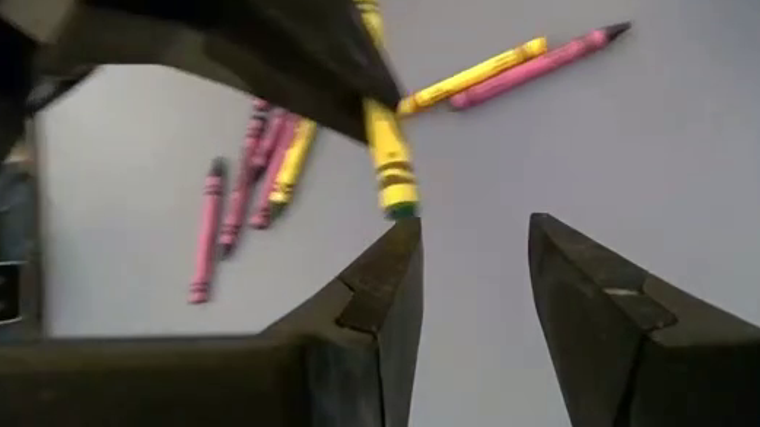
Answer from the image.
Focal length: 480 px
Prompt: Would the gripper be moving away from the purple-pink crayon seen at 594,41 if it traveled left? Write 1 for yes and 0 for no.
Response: 1

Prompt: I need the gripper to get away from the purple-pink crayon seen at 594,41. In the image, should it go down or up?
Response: down

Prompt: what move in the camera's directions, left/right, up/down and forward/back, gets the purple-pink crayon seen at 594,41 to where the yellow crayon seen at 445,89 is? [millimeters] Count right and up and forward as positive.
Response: (-68, -19, +25)

